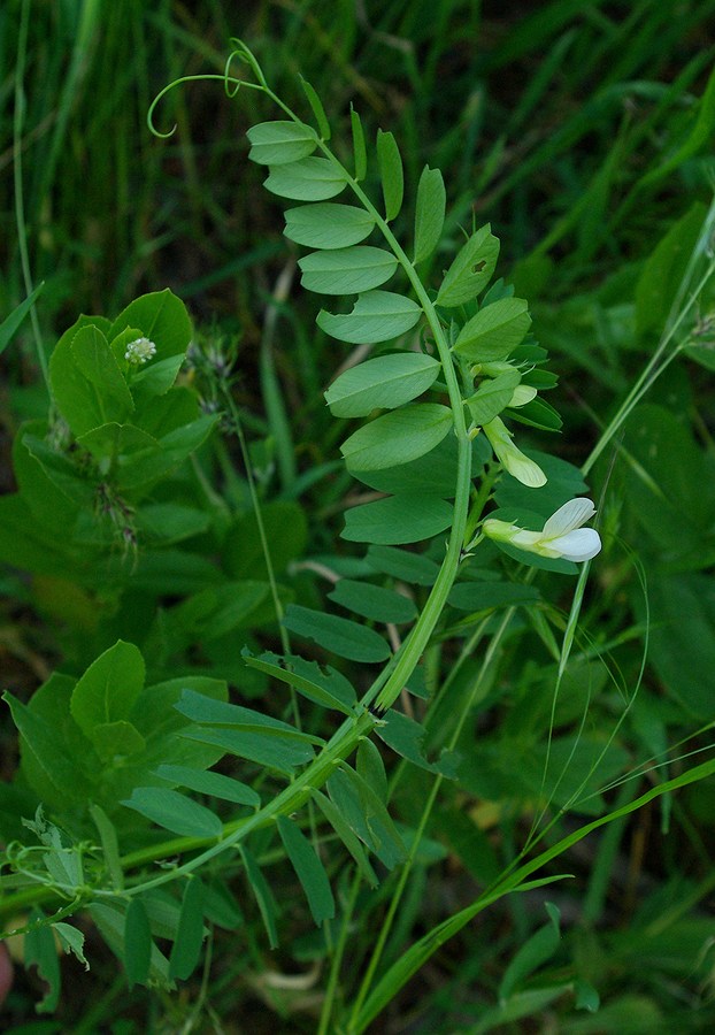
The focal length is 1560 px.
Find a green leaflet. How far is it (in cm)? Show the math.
Location: (382, 383)
Opposite edges: (327, 401), (440, 363)
Size in the image = √((440 - 327)² + (401 - 363)²) = 119 px
Physical size ≈ 2.1 cm
Distance = focal length · physical size / size in the image = 1560 · 2.1 / 119 = 27.5 cm
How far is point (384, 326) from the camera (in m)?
0.284
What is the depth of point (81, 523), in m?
0.318
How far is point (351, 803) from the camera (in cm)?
27.4
